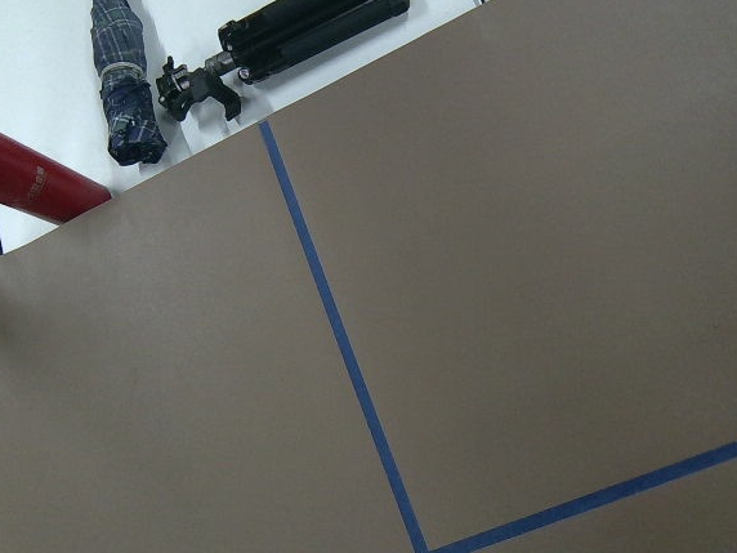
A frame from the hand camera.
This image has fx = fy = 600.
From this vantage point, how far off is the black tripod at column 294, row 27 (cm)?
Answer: Estimated at 64.0 cm.
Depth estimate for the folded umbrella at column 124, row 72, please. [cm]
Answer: The camera is 68.4 cm from the folded umbrella at column 124, row 72.
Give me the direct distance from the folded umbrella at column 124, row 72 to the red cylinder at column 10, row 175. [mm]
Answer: Roughly 189 mm in a straight line.
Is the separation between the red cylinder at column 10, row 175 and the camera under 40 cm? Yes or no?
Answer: No.
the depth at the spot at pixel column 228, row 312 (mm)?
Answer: Maybe 531 mm.
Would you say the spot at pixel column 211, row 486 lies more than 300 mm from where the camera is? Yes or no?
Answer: Yes.
